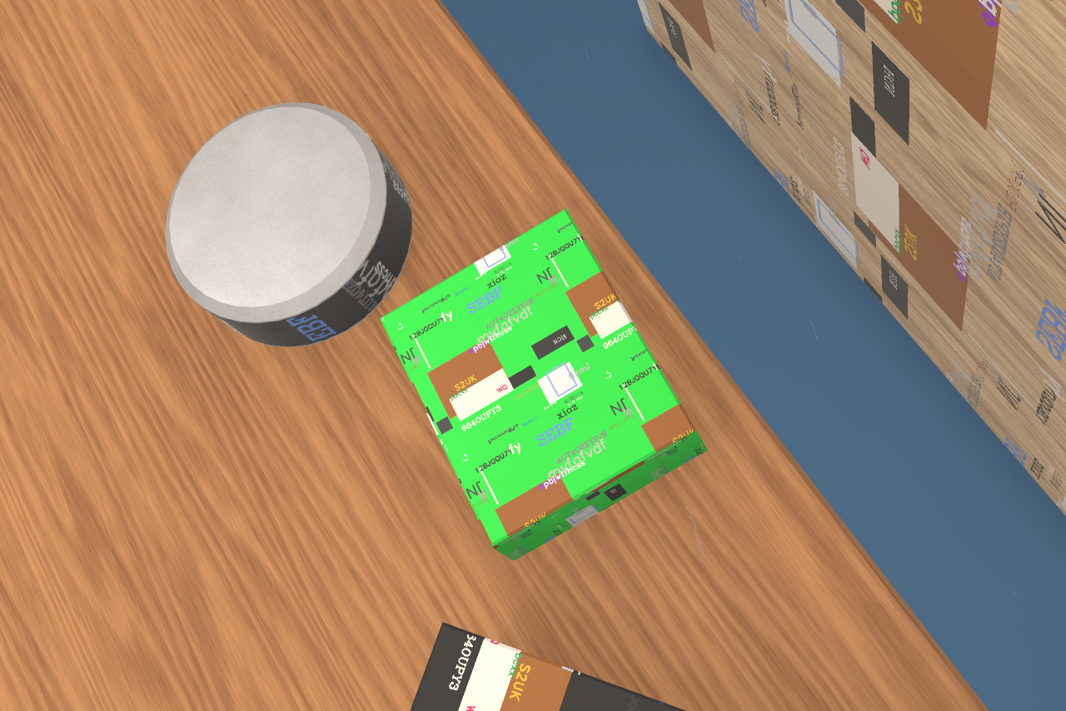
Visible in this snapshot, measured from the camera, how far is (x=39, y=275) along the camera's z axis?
0.52m

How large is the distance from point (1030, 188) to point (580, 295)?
0.36m

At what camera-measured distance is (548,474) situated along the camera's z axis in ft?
1.33

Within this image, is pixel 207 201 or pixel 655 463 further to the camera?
pixel 207 201

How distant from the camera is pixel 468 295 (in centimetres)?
43.2

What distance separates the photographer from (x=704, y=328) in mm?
1175

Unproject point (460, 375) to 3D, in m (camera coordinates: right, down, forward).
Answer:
(-0.024, 0.006, 0.424)

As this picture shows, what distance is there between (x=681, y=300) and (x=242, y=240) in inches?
30.49

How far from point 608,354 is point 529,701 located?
4.47 inches

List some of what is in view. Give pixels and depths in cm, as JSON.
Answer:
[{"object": "can", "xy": [289, 225], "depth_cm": 45.0}]

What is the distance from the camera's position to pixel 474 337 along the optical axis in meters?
0.43

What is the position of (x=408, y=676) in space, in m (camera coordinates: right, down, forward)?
(-0.041, 0.105, 0.424)

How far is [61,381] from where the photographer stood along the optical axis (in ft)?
1.63

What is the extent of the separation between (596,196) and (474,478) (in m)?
0.86

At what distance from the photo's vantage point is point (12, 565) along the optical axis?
47.7 cm

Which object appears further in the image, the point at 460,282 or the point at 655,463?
the point at 460,282

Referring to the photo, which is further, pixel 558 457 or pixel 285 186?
pixel 285 186

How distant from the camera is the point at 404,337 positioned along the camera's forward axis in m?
0.43
